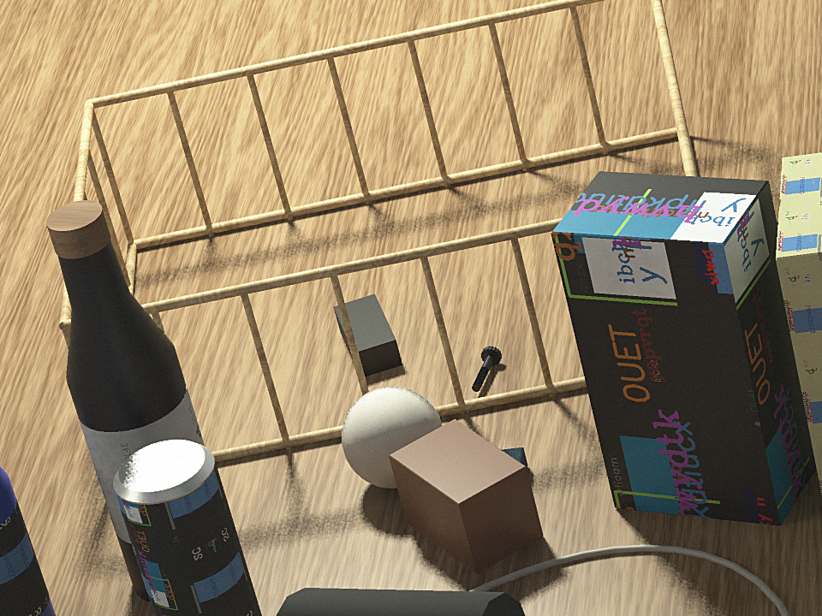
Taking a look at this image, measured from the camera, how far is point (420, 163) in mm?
2266

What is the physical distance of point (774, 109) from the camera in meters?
2.224

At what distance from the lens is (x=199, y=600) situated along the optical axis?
1.785m

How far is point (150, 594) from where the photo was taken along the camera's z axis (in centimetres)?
179.9

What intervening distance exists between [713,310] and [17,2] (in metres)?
0.975

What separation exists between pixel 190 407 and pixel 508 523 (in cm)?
18.0

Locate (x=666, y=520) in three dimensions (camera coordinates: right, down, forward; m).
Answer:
(0.136, 0.113, 1.871)

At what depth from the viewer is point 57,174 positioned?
7.760 ft

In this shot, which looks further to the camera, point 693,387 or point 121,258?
point 121,258

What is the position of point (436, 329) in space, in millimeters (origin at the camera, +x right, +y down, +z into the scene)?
(15, 13, 2088)

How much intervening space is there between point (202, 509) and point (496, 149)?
56.0cm

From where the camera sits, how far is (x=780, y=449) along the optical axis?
72.24 inches

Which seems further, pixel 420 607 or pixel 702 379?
pixel 702 379

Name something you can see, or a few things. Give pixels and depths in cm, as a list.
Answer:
- bolt (489, 360): 203.0 cm
- block (466, 495): 184.9 cm

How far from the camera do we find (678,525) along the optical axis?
186.4cm

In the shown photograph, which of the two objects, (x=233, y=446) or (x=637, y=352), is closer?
(x=637, y=352)

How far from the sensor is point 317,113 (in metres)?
2.358

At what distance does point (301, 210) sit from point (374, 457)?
350 mm
